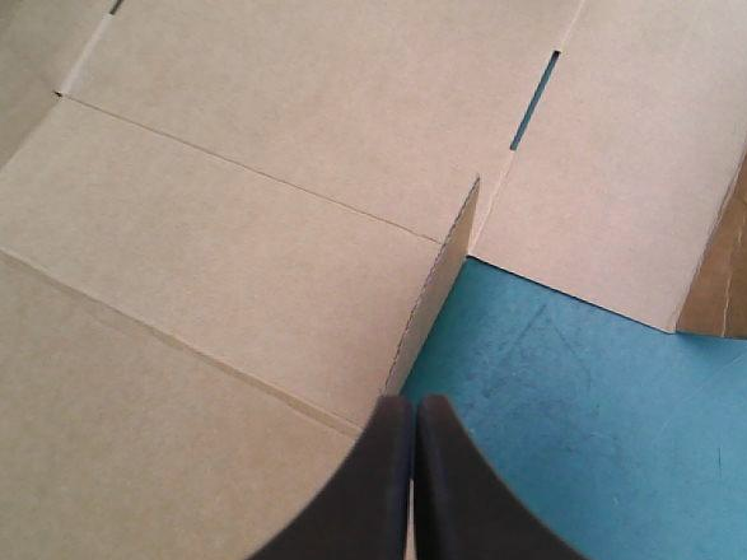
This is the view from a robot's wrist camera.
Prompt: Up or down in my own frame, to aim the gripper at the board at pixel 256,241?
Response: Down.

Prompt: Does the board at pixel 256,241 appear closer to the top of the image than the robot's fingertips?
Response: Yep.

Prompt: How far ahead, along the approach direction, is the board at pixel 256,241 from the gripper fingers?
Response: 22.6 centimetres.

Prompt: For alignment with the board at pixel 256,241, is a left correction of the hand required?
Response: Yep.

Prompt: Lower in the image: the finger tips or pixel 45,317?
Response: The finger tips.

